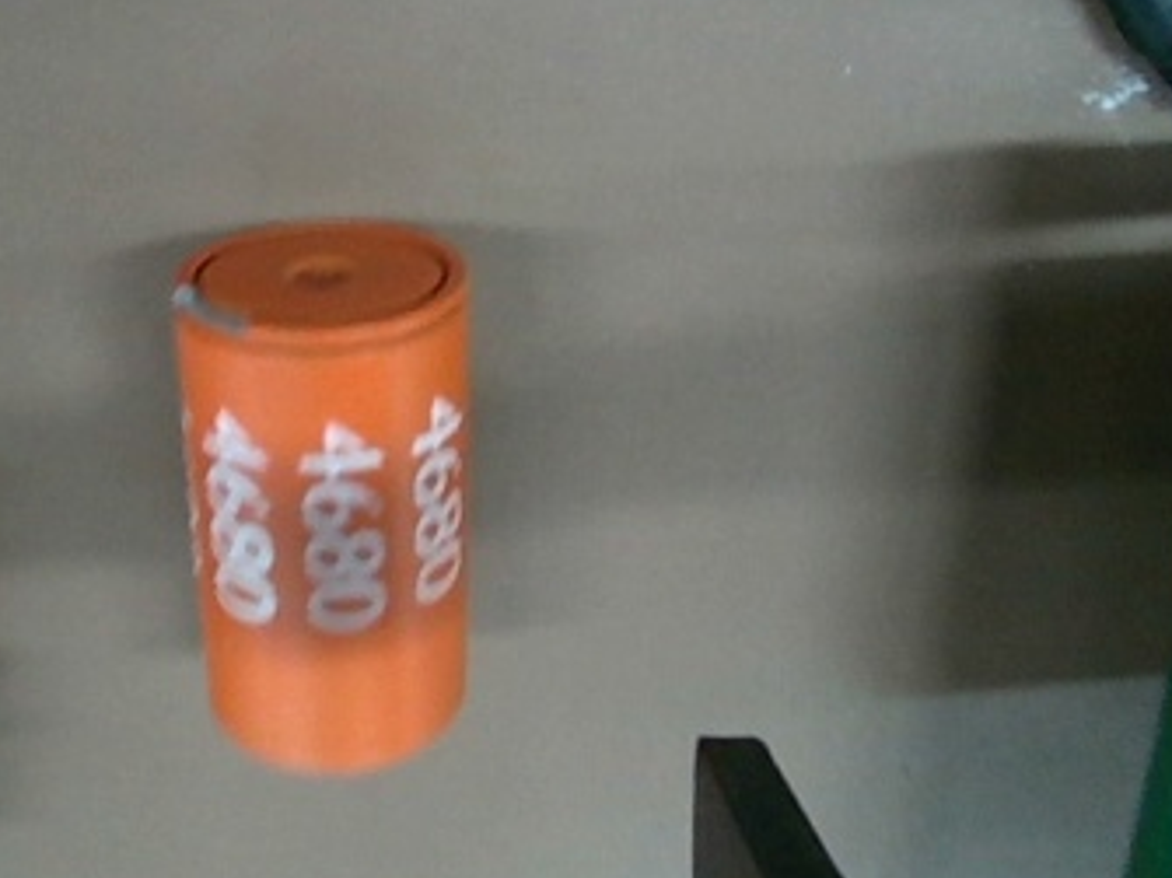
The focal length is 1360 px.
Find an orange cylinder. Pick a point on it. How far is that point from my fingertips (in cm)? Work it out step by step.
Where the fingertips would meet: at (304, 772), depth ~ 16.4 cm
Orange cylinder: at (320, 330), depth ~ 19.2 cm
Ahead = object depth - fingertip depth = 19.2 - 16.4 = 2.8 cm
Right of the fingertips ~ 0.1 cm
Down from the fingertips ~ -5.2 cm
Distance = sqrt(ahead**2 + right**2 + down**2) = sqrt(2.8**2 + 0.1**2 + (-5.2)**2) = 5.9 cm
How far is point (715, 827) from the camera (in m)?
0.139
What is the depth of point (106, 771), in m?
0.270
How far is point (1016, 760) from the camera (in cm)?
28.3
